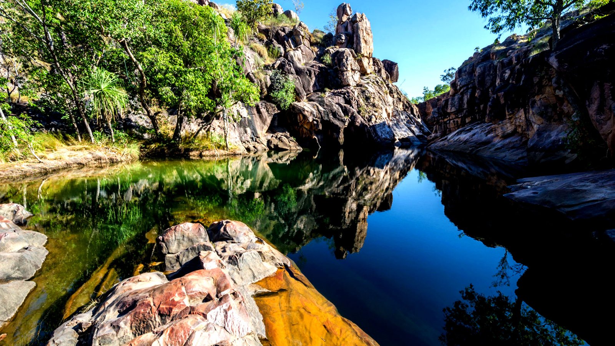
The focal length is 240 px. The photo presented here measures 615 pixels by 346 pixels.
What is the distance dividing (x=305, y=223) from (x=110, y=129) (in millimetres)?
19182

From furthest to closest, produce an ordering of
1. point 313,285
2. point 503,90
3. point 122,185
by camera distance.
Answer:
point 503,90, point 122,185, point 313,285

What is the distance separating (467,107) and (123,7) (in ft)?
139

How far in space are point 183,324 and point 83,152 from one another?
20.4m

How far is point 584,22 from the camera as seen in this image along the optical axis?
15008 millimetres

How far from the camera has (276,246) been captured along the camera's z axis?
22.5 feet

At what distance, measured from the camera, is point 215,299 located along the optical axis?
3135 mm

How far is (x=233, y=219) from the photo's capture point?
27.9ft

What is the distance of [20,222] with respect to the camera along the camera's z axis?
691 cm

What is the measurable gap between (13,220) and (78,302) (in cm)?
564

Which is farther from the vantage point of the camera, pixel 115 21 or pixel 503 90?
pixel 503 90

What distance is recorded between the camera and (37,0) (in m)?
13.7

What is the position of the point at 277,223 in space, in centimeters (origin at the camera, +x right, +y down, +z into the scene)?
(-110, 183, 867)

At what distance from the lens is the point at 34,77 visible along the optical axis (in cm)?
1591

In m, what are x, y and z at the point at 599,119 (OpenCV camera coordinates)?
(14.28, -2.62, 11.63)

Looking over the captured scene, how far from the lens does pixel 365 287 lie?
5.03m

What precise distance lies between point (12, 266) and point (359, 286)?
6.54 metres

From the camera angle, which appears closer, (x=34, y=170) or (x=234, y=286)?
(x=234, y=286)

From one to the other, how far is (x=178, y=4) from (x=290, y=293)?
25.4 metres

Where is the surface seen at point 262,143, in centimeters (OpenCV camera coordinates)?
(-613, -402, 3259)

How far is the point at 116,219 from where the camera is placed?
7.75 metres

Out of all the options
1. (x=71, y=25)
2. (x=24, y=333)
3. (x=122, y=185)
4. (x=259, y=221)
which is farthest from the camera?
(x=71, y=25)

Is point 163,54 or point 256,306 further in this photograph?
point 163,54
